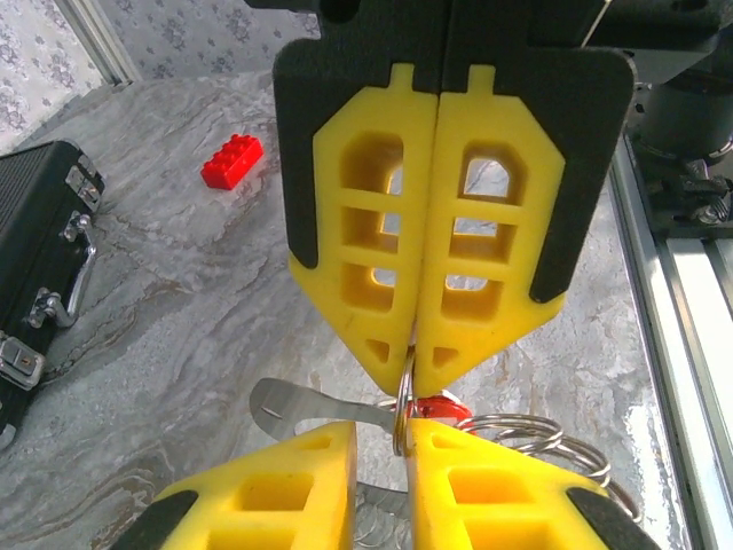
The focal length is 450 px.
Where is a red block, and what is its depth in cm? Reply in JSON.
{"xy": [233, 160], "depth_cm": 44.7}
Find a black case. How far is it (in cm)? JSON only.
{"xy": [52, 186], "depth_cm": 39.2}
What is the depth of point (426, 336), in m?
0.089
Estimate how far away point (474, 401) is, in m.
0.262
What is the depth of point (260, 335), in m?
0.322
